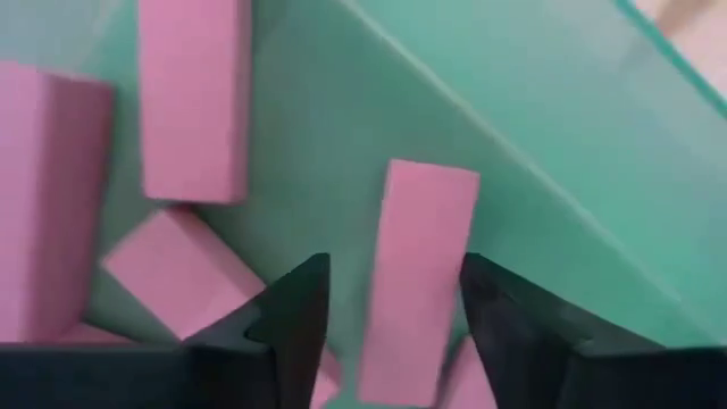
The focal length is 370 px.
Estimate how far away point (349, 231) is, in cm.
11.6
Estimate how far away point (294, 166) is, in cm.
11.3
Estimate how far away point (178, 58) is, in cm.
9.0
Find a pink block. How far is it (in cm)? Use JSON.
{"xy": [415, 278], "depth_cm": 10.0}
